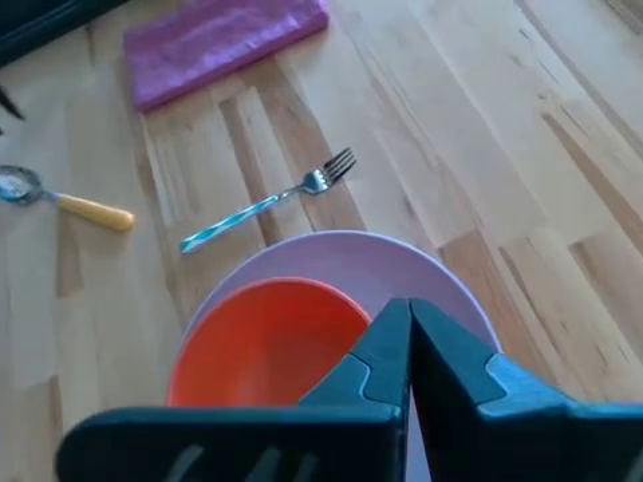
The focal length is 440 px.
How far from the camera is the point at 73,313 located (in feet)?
1.458

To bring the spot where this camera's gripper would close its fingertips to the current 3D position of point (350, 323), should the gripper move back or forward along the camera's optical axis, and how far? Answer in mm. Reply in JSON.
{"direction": "forward", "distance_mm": 188}

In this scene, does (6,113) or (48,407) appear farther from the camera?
(6,113)

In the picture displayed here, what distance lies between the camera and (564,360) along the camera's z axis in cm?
29.5

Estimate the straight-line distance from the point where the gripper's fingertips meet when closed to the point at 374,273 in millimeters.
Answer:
243

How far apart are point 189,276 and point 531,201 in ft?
1.015

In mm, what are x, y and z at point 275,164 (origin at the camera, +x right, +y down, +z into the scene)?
(-43, -75, 433)

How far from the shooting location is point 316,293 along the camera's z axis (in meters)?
0.292

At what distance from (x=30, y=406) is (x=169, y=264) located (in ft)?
0.574

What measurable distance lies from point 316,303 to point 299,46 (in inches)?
12.20

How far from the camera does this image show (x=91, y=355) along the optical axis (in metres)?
0.421

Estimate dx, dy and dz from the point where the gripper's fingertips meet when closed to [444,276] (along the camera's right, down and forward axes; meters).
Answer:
(0.070, 0.008, 0.213)

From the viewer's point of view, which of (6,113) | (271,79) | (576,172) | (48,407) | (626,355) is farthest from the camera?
(6,113)

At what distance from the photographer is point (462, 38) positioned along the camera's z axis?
41.8cm

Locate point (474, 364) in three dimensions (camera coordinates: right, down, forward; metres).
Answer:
(0.025, 0.020, 0.069)

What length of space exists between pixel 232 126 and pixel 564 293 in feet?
1.160

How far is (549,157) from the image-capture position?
34.9cm

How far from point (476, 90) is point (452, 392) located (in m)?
0.386

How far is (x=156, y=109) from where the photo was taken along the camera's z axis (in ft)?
1.672

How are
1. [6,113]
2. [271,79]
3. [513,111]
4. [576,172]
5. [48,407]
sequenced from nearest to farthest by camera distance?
[576,172]
[513,111]
[48,407]
[271,79]
[6,113]

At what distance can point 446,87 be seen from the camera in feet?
1.325

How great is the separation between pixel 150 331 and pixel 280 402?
148 mm

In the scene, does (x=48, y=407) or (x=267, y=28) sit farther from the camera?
(x=267, y=28)

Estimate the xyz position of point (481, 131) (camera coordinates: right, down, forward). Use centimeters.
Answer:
(14.4, -9.8, 37.7)

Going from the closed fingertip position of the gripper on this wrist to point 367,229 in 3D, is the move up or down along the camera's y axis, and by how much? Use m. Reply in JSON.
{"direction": "up", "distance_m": 0.029}

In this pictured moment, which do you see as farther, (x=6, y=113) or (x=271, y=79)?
(x=6, y=113)

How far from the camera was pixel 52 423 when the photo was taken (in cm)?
40.8
